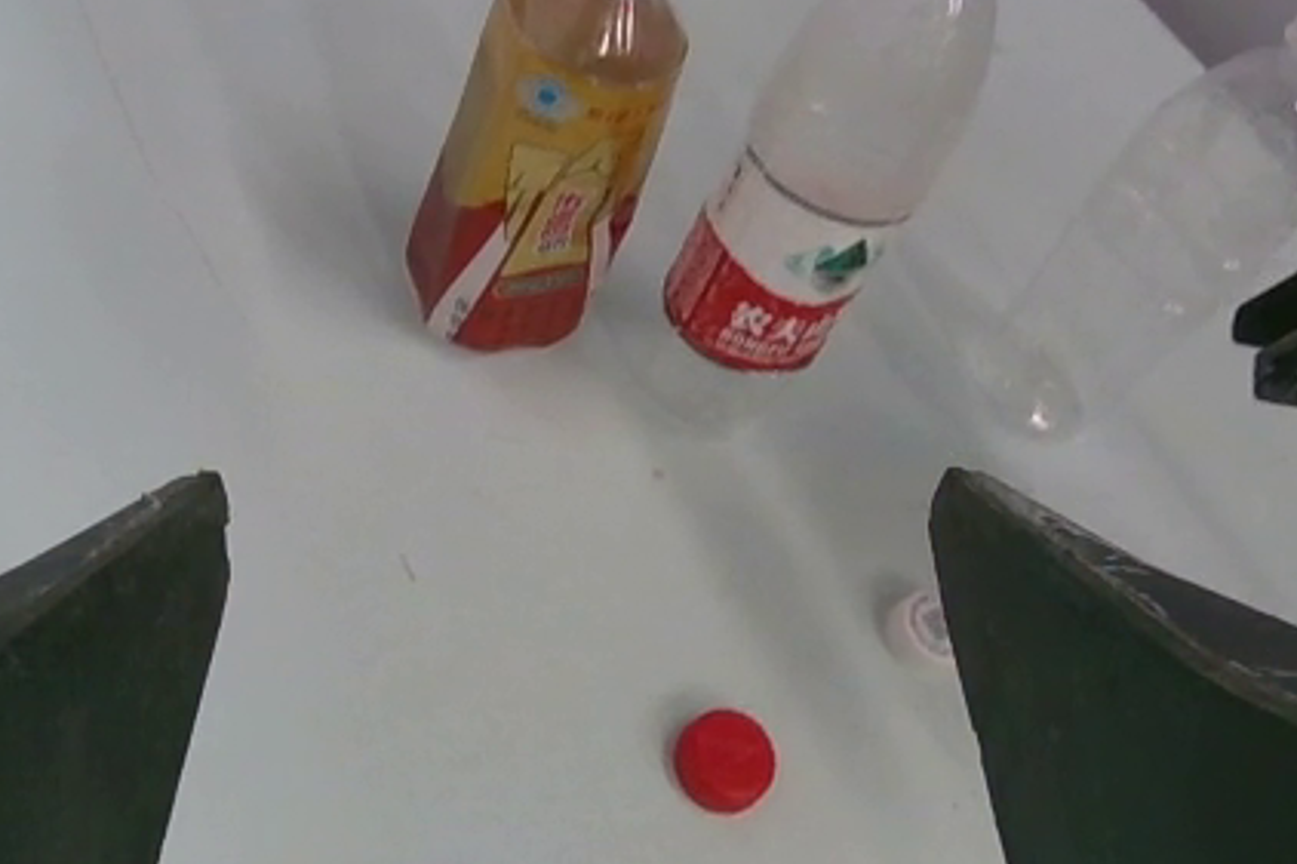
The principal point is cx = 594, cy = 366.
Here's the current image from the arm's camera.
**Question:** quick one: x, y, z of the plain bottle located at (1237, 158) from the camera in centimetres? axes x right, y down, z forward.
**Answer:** (22.9, -7.4, 42.5)

